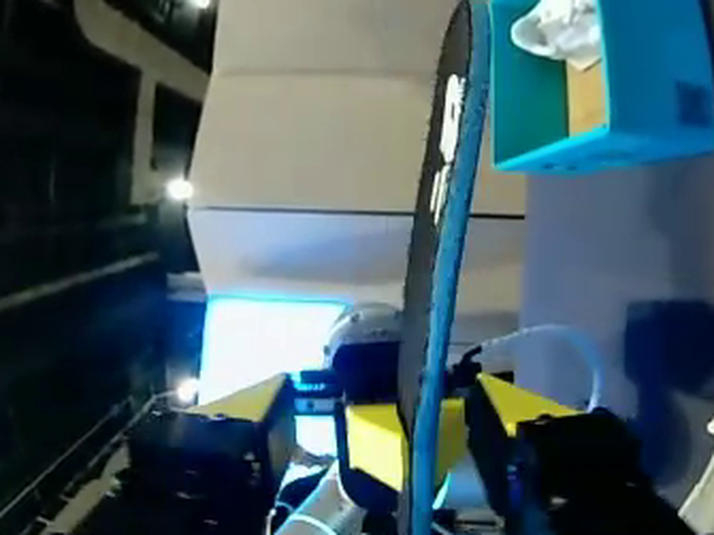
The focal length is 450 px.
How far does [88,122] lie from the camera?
3399 mm

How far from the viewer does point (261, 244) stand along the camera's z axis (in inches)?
76.64

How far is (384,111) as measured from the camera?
1.891m

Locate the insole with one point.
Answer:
[446,180]

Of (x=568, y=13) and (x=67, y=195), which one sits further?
(x=67, y=195)

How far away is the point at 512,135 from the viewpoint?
66.6 cm

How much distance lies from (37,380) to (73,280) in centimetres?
97.5

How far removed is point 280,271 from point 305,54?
3.363 feet

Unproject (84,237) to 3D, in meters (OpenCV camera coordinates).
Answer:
(-2.505, -0.200, 3.566)

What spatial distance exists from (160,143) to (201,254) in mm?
3048

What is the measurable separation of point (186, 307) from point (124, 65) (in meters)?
2.635

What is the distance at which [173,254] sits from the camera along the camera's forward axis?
4.788 meters

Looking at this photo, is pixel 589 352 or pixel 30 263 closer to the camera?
pixel 589 352

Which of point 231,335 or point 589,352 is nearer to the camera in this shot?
point 589,352

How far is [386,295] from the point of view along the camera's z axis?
208.2cm

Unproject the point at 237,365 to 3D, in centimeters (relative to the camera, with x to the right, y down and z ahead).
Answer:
(-53.3, 44.6, 193.3)

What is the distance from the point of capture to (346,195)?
184.5 cm

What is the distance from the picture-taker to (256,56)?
1943 mm
